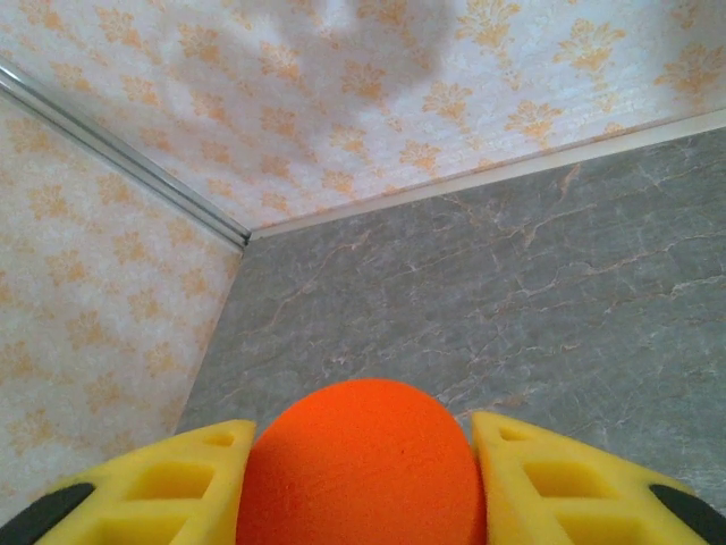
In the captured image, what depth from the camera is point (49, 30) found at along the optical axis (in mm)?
524

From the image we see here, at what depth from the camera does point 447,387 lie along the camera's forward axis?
424 mm

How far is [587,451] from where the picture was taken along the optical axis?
0.241 feet

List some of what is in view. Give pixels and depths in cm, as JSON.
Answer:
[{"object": "orange cap", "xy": [360, 454], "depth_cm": 8.0}]

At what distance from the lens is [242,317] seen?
69.6cm

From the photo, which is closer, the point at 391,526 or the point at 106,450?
the point at 391,526

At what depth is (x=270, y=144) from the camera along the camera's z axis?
617 mm

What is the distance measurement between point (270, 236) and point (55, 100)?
361mm

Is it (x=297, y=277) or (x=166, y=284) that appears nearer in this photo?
(x=297, y=277)

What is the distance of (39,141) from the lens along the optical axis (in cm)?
62.2

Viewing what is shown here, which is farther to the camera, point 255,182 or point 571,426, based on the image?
point 255,182

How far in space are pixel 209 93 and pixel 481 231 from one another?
1.242 ft

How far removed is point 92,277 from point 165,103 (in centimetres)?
28.1

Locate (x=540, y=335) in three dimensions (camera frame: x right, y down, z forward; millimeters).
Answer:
(154, 60, 395)

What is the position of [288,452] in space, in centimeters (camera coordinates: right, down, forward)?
(-1.5, 3.4, 8.2)

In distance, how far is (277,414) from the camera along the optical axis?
54.4cm

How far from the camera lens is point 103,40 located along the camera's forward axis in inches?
20.42

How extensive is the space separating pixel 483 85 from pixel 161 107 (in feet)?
1.401
